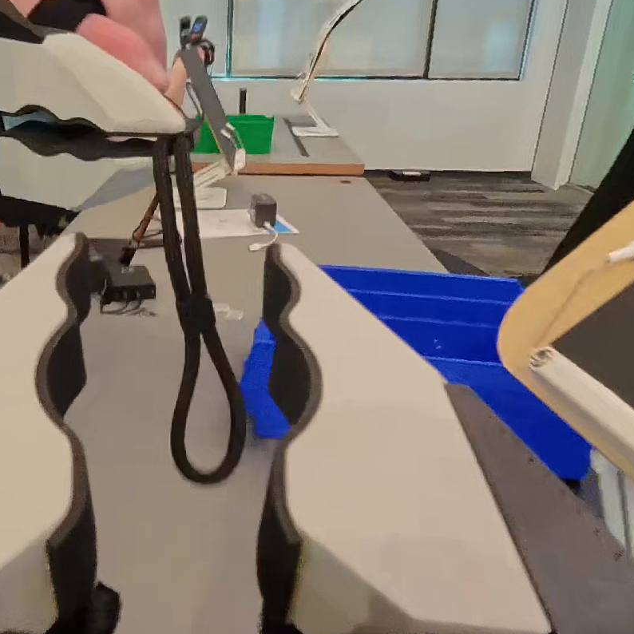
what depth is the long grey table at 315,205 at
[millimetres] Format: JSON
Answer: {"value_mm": 1644}
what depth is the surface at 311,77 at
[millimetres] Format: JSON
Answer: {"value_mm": 2451}
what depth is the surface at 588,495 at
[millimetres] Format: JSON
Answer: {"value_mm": 568}
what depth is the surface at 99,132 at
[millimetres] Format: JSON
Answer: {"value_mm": 205}
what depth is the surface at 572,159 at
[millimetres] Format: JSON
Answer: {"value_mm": 5337}
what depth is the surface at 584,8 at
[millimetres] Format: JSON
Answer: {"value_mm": 5014}
